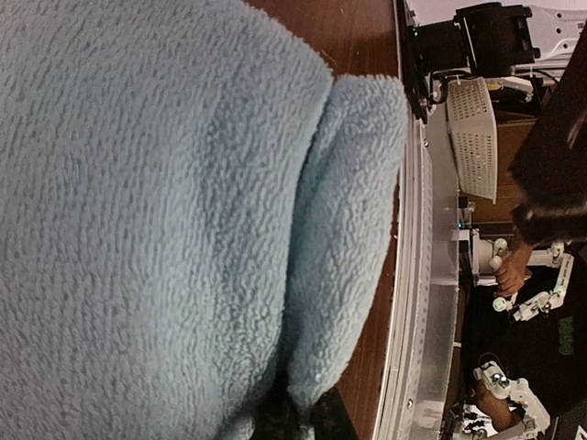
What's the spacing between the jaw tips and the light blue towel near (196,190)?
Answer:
Approx. 72 mm
